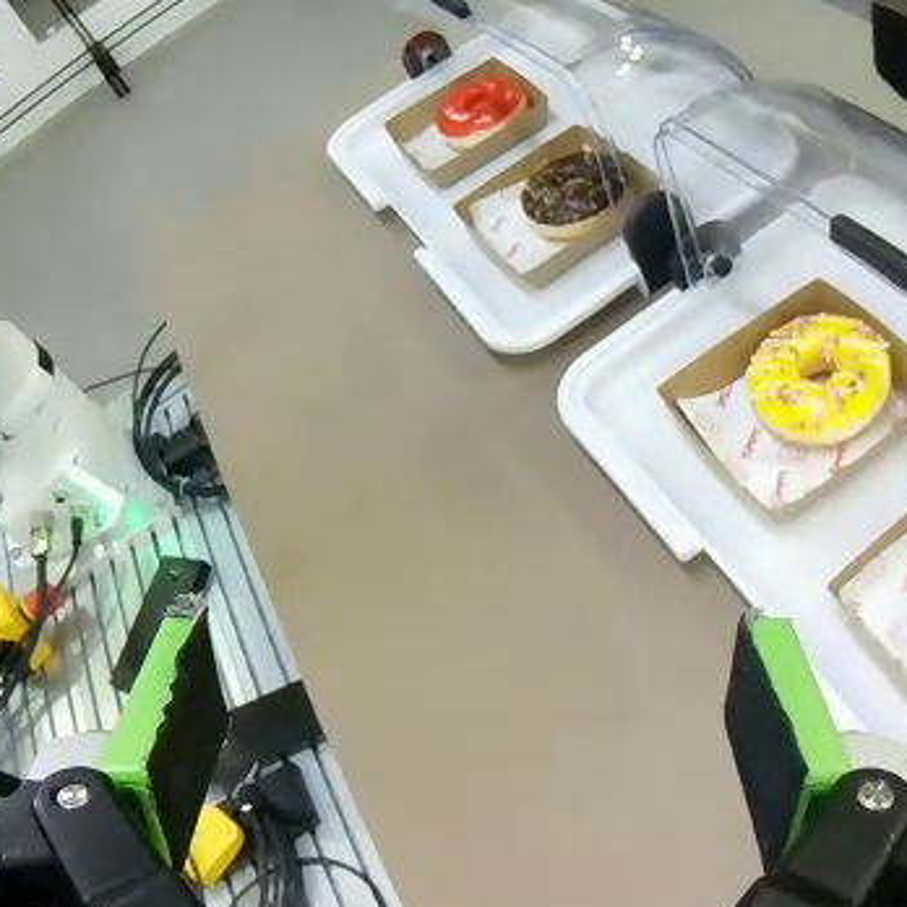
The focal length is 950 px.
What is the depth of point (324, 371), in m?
0.82
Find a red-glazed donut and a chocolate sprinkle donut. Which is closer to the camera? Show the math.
Red-glazed donut: at (486, 100), depth: about 92.3 cm
Chocolate sprinkle donut: at (572, 186), depth: about 79.6 cm
Depths: 79.6 < 92.3
Answer: chocolate sprinkle donut
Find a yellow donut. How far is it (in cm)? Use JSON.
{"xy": [822, 379], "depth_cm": 57.0}
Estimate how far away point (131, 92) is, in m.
3.77
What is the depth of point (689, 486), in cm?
59.1
